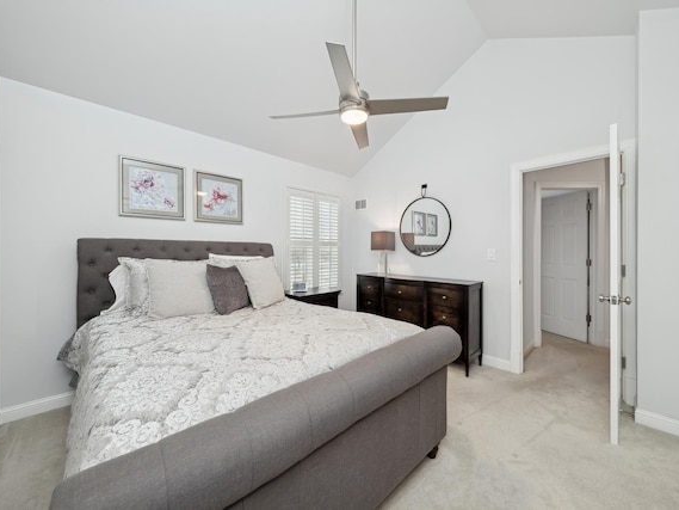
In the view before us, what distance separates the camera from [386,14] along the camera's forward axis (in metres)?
2.59

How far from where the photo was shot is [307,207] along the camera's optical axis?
4200mm

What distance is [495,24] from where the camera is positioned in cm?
289

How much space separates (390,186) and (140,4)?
10.1ft

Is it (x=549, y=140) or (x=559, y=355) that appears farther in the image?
(x=559, y=355)

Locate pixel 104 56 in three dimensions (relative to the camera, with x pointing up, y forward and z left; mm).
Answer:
(1439, 2308, 1703)

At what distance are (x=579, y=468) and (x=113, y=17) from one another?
13.2 ft

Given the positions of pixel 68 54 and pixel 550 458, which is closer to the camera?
pixel 550 458

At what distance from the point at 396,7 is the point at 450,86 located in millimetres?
1320

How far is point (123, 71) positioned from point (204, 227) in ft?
4.65

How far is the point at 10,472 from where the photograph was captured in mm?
1809

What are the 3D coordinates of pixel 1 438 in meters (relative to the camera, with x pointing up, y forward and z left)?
(-1.21, 2.11, 2.21)

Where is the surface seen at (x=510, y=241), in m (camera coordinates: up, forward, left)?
(0.14, 3.16, -1.76)

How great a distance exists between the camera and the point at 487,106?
10.9 feet

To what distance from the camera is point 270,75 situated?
2807 mm

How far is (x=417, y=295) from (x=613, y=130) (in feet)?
7.03

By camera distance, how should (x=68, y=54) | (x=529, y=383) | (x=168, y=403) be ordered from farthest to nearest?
(x=529, y=383) > (x=68, y=54) > (x=168, y=403)

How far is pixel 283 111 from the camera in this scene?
10.6 feet

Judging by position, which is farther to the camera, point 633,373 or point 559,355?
point 559,355

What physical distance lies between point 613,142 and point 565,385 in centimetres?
214

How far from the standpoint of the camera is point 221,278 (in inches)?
98.3

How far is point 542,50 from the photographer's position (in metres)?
2.92

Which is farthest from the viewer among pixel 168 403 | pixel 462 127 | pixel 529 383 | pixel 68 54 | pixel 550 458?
pixel 462 127
